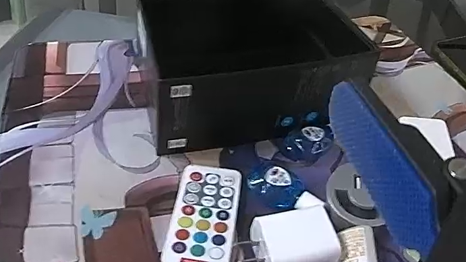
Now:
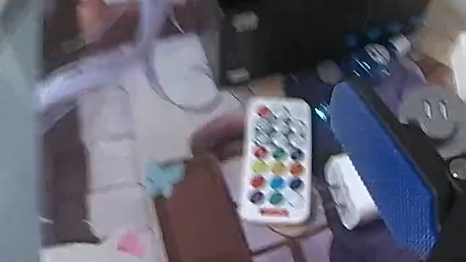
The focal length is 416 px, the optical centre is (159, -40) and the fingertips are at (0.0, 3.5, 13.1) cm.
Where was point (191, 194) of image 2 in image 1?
[119, 238]
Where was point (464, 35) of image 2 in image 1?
[407, 118]
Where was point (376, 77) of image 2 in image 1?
[309, 154]
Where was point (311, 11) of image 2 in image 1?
[244, 87]
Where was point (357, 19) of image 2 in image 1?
[293, 101]
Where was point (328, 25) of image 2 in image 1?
[264, 104]
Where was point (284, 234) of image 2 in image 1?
out of view
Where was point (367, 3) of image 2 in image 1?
[303, 85]
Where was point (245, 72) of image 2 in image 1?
[184, 142]
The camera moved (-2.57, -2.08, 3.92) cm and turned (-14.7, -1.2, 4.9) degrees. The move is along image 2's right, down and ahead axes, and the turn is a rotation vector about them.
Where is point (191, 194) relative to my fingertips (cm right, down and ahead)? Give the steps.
Match in image 1: (119, 238)
Lens distortion: too large to triangulate
Estimated depth ≈ 21.0 cm
Right of the camera ≈ 1.9 cm
Down from the camera ≈ 13.4 cm
Offset = (right, down, depth) - fingertips = (1.9, 13.4, 21.0) - (0.0, 3.5, 13.1) = (1.9, 9.9, 7.9) cm
Between the fingers? no
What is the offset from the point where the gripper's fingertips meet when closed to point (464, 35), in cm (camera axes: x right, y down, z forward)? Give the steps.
Match in image 1: (407, 118)
Lens distortion: too large to triangulate
Estimated depth ≈ 25.1 cm
Right of the camera ≈ 23.5 cm
Down from the camera ≈ 5.7 cm
Offset = (right, down, depth) - fingertips = (23.5, 5.7, 25.1) - (0.0, 3.5, 13.1) = (23.5, 2.2, 12.0) cm
Between the fingers? no
